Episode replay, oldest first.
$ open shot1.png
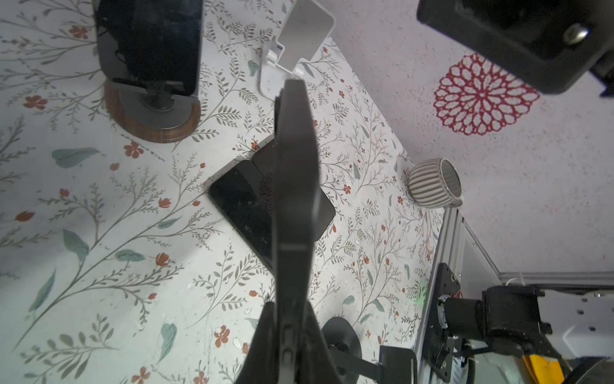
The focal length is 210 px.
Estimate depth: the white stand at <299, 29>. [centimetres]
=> Approximately 30.3 cm
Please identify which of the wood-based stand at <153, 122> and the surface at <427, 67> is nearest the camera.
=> The wood-based stand at <153, 122>
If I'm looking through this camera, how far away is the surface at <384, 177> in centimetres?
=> Approximately 46.5 cm
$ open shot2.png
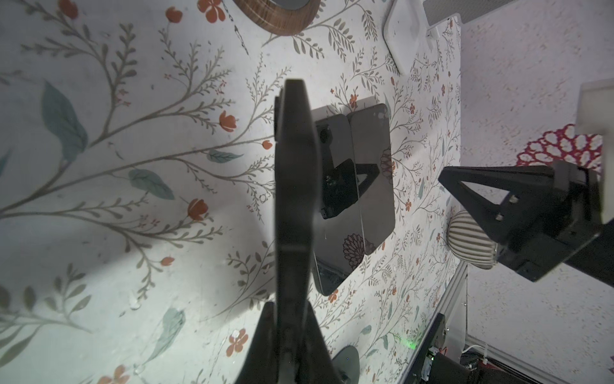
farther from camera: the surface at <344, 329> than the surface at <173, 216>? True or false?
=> True
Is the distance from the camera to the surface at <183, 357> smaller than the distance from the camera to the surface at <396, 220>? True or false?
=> True
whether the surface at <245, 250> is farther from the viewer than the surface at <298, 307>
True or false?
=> True
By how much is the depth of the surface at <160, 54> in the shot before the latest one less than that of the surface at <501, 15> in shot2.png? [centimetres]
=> 21.6 cm
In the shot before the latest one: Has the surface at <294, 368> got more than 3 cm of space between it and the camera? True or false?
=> True
